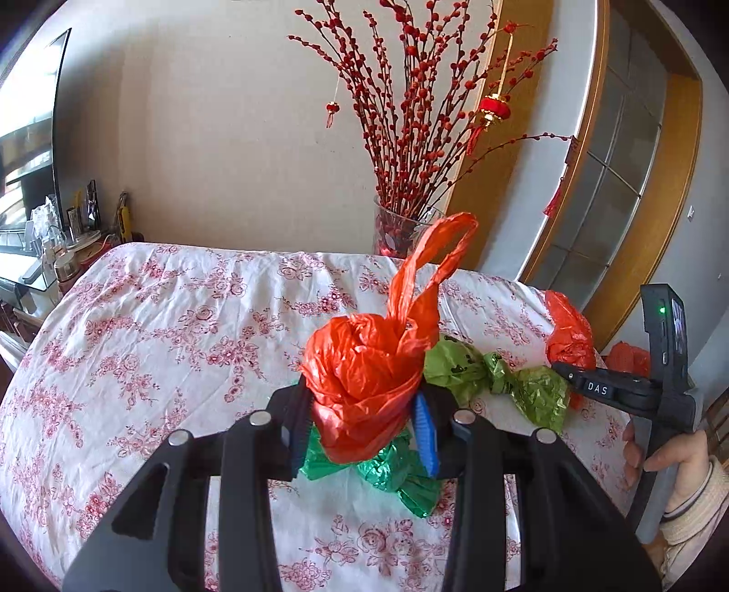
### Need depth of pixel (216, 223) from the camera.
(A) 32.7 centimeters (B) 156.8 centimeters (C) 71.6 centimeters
(C) 71.6 centimeters

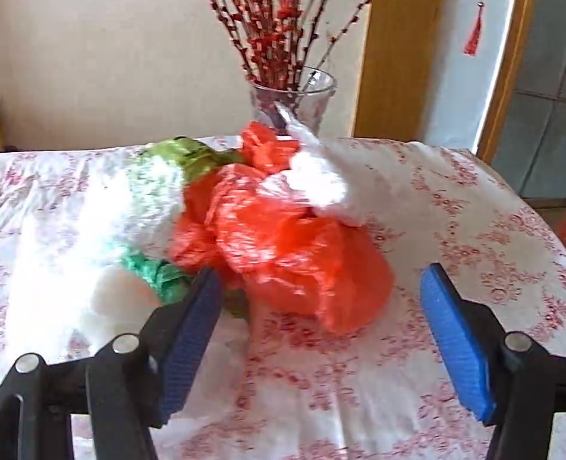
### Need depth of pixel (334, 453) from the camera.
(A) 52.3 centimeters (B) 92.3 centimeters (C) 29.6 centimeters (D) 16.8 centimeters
(D) 16.8 centimeters

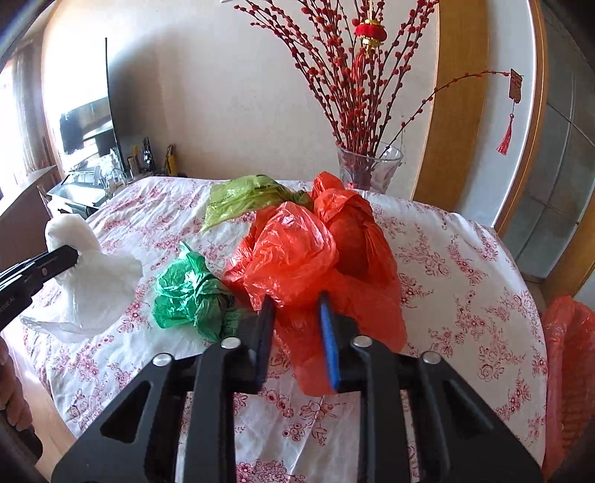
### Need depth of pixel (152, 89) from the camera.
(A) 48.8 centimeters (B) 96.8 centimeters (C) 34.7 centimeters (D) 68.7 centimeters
(D) 68.7 centimeters

